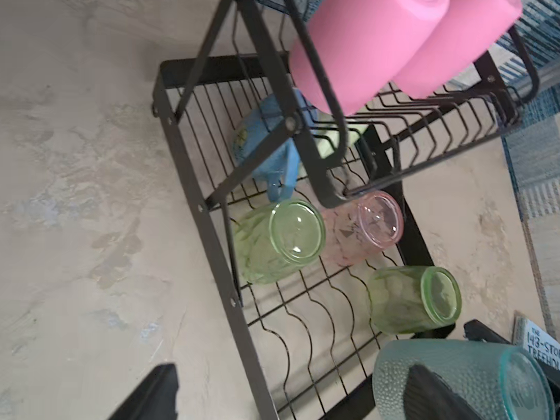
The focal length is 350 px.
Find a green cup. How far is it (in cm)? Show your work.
Position in the image: (412, 299)
Edge pixels: (369, 301), (460, 297)
Apparent size = √((460 - 369)² + (301 - 297)²) = 91 px
Physical size ≈ 11.1 cm
Depth = focal length · physical size / apparent size = 350 · 11.1 / 91 = 42.7 cm
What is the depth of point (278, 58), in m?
0.208
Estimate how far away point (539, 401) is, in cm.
25.1
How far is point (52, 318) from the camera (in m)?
0.319
